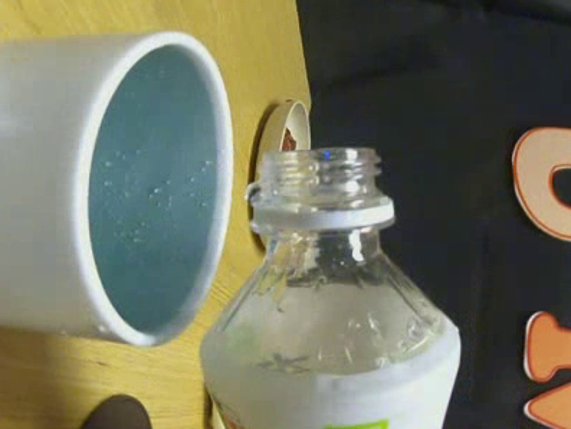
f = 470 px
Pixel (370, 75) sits 0.893 m from the camera.
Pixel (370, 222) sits 0.090 m from the camera.
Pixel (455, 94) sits 0.856 m from the camera.
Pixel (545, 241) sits 0.682 m from the camera.
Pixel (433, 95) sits 0.856 m from the camera.
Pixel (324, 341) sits 0.084 m from the camera.
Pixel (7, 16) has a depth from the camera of 0.117 m.
